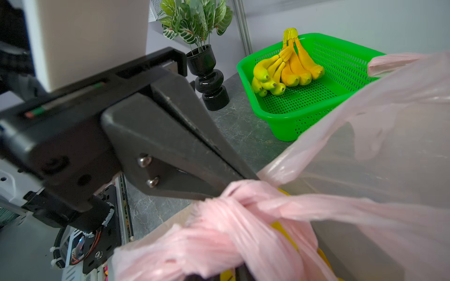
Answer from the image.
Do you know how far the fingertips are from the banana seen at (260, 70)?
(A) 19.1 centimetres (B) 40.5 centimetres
(B) 40.5 centimetres
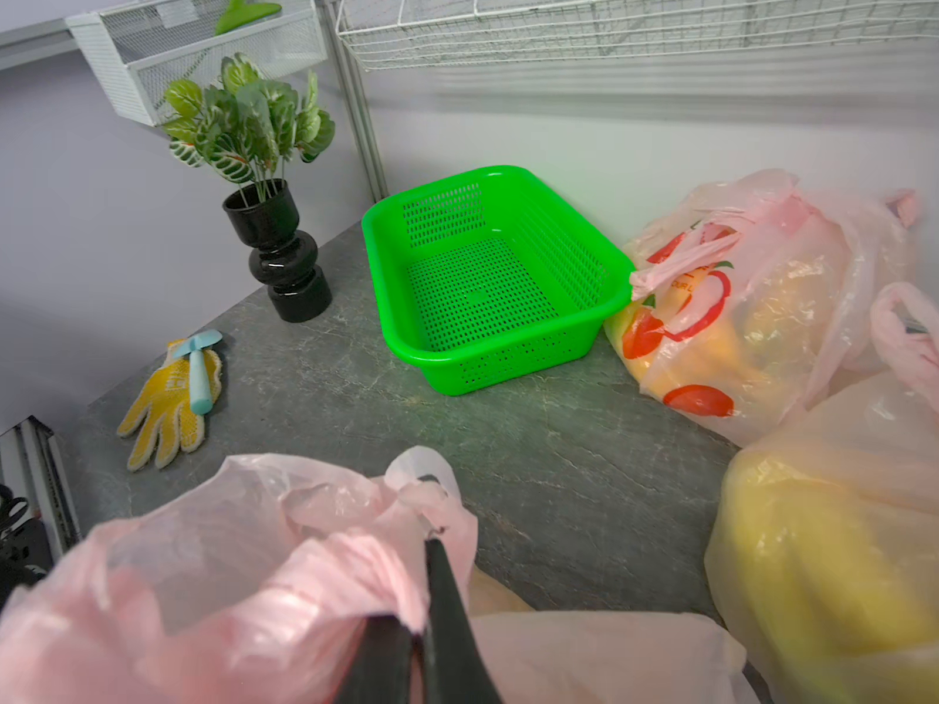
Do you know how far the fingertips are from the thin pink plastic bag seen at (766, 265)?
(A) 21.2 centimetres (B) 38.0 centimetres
(B) 38.0 centimetres
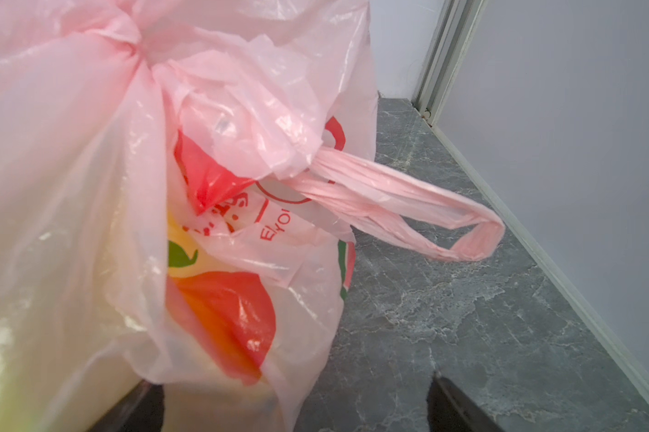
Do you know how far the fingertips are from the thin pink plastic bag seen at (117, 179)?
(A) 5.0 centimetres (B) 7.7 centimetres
(B) 7.7 centimetres
